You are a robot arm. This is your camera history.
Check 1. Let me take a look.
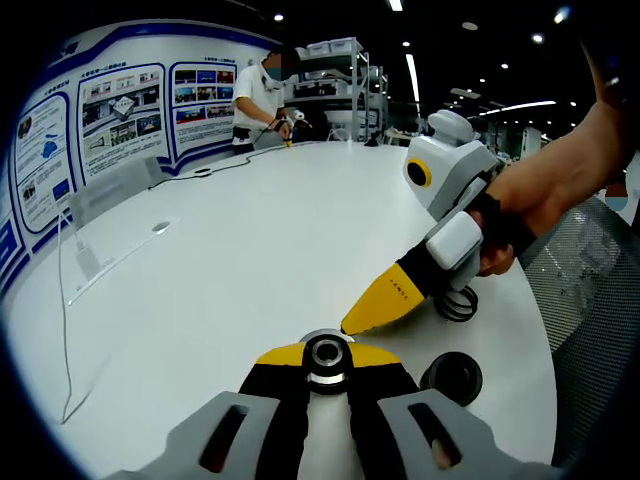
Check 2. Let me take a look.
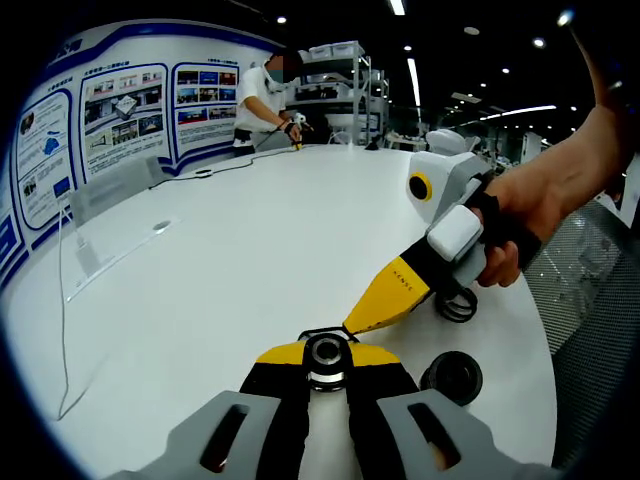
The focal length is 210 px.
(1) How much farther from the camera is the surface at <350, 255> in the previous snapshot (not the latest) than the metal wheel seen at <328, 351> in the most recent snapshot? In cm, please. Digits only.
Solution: 11.8
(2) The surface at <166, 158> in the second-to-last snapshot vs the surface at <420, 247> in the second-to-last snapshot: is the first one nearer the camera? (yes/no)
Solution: no
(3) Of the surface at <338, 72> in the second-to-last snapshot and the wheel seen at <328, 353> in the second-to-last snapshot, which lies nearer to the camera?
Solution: wheel seen at <328, 353> in the second-to-last snapshot
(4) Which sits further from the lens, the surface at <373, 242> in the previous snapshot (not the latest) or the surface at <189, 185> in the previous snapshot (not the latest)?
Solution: surface at <189, 185> in the previous snapshot (not the latest)
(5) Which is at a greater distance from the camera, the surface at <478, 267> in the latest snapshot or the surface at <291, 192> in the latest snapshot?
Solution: surface at <291, 192> in the latest snapshot
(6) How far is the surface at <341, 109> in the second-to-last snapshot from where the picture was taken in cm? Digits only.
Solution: 239.1
